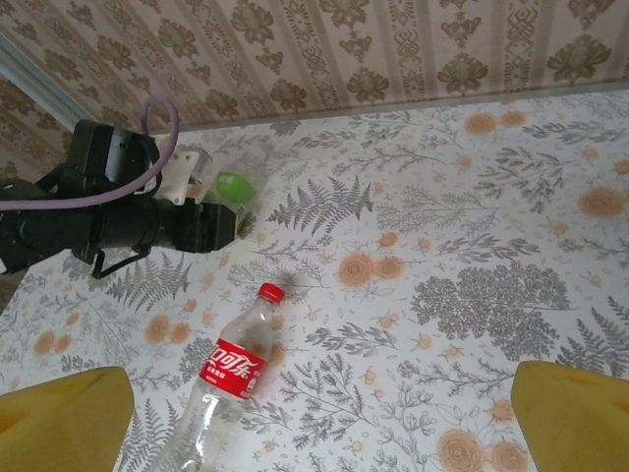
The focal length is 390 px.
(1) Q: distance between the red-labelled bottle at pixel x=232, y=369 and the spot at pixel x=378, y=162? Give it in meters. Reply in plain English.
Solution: They're about 0.337 metres apart.
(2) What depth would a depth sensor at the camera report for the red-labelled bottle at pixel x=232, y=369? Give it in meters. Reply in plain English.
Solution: 0.404 metres from the camera.
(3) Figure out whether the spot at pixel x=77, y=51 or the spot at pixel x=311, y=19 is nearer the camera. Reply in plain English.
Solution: The spot at pixel x=311, y=19 is nearer the lens.
